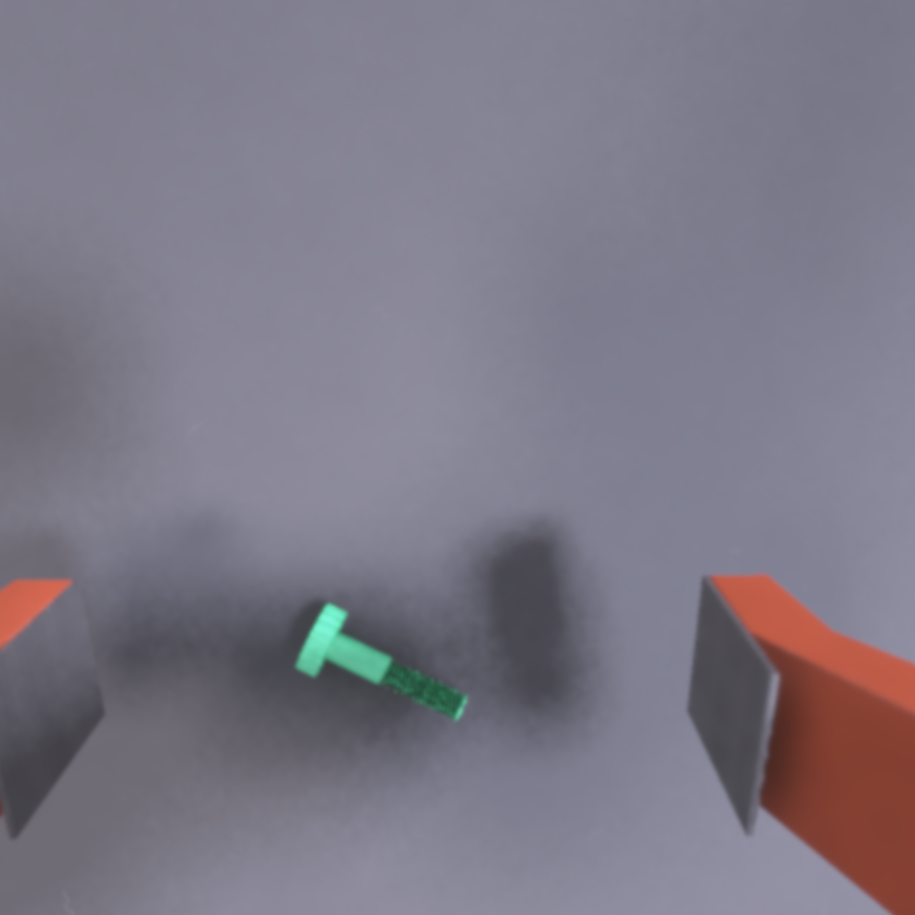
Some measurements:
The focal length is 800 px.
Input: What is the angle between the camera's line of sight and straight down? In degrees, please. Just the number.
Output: 5
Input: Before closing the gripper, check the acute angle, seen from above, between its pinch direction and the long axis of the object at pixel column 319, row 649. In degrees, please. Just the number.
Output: 27
